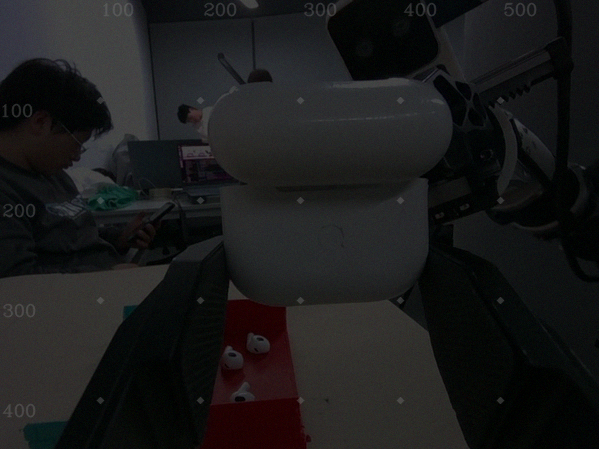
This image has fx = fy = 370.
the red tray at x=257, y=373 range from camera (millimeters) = 296
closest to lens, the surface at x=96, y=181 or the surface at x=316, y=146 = surface at x=316, y=146
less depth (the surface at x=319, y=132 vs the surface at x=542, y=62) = surface at x=319, y=132
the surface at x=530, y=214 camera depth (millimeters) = 251
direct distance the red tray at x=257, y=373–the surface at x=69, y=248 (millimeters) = 744
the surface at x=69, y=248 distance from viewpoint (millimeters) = 847
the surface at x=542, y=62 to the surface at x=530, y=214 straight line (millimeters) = 139
